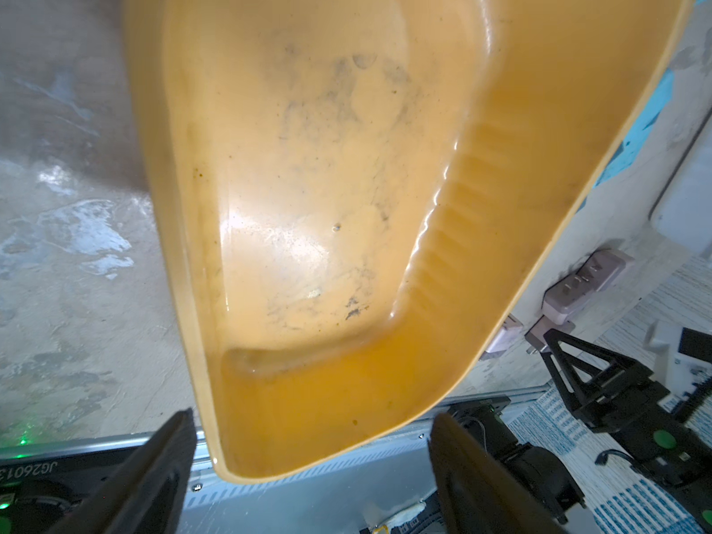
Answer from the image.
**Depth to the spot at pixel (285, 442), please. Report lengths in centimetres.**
18.0 centimetres

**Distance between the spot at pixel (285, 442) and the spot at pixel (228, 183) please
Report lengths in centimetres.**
14.6 centimetres

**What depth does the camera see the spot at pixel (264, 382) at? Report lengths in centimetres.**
19.9 centimetres

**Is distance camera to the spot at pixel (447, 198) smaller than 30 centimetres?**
yes

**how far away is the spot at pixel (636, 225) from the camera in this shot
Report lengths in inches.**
15.2 inches

